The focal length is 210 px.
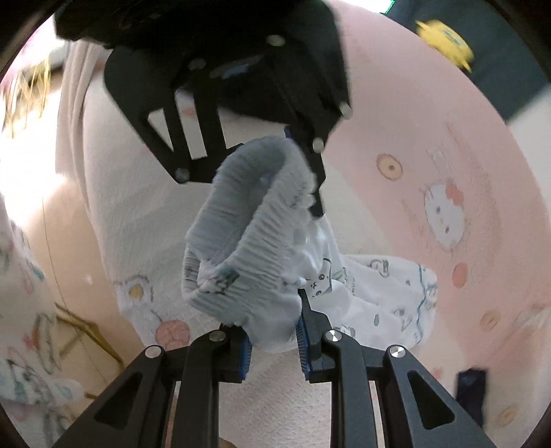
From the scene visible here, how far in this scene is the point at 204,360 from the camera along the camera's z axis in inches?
2.31

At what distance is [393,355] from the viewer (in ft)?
0.19

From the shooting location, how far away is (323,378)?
0.06 meters

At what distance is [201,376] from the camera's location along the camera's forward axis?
2.01 inches

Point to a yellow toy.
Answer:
[444,38]

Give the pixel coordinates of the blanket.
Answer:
[448,144]

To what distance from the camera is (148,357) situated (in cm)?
5.7

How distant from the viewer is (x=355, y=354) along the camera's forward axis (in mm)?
62

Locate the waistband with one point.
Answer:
(247, 224)

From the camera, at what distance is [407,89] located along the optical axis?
376mm

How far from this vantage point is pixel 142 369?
0.05 m
